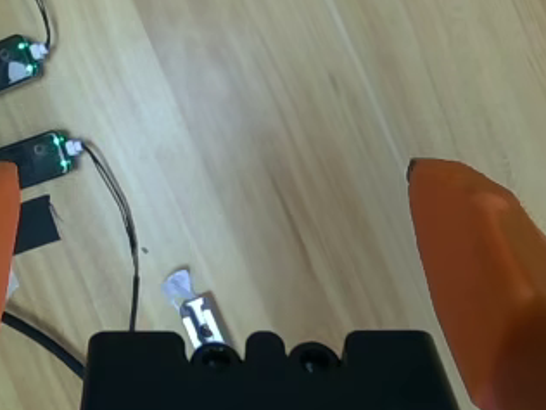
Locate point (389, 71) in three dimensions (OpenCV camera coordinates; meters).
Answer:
(0.057, -0.066, 0.340)

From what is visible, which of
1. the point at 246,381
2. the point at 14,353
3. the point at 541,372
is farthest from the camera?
the point at 14,353

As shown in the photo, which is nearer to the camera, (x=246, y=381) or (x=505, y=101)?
(x=246, y=381)

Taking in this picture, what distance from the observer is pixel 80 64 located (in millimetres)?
338

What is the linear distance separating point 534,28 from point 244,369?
0.306 meters

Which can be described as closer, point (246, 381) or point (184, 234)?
point (246, 381)

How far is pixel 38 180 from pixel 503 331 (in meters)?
0.281

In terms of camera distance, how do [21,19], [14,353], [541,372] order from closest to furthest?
[541,372] < [21,19] < [14,353]

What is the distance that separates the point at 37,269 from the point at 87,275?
0.028 metres

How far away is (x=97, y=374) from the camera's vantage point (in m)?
0.078

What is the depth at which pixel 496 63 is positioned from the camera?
1.116 feet

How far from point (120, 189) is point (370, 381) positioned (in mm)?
283

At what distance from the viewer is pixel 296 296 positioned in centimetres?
35.5

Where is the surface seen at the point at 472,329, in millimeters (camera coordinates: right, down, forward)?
(33, 21, 120)

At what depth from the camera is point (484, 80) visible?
34.1 centimetres

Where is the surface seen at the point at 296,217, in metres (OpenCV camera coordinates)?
(0.011, 0.006, 0.350)

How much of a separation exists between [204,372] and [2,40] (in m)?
0.300

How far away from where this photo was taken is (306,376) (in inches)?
3.19

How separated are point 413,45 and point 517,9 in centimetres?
5.2

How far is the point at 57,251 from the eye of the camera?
1.155ft

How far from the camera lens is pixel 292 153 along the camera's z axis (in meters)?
0.345

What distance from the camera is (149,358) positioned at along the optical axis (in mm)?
81

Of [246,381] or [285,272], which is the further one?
[285,272]
